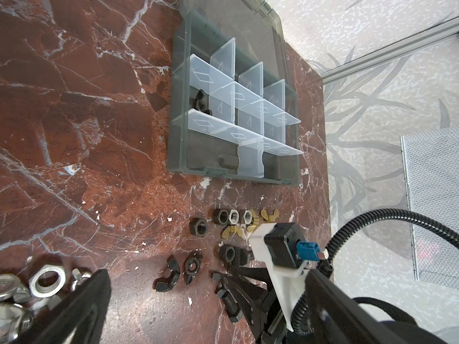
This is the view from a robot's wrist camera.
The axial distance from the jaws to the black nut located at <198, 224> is 16.1 centimetres.
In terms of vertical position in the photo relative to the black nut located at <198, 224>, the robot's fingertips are further down.
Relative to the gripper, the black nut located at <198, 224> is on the left.
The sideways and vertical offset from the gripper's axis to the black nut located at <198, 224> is 1.4 centimetres left and 10.5 centimetres down.
